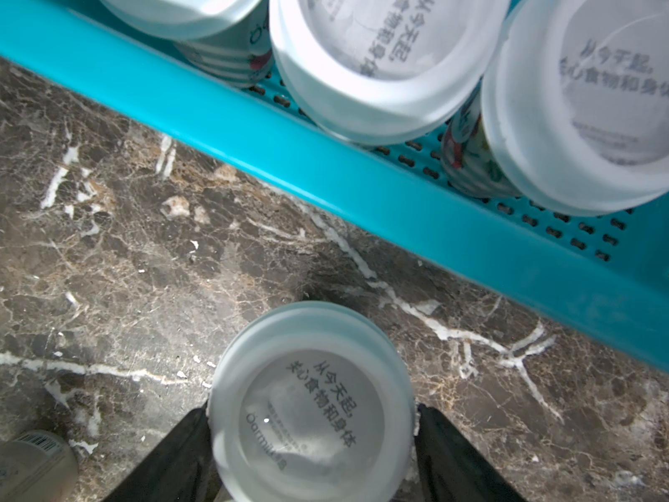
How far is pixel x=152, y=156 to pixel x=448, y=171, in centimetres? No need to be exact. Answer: 17 centimetres
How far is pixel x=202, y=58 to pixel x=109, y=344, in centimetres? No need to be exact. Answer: 16 centimetres
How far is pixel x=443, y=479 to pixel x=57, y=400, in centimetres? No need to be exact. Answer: 22 centimetres
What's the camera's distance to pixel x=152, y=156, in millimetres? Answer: 154 millimetres
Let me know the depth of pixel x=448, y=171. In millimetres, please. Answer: 157 millimetres
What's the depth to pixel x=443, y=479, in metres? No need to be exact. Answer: 0.08 metres
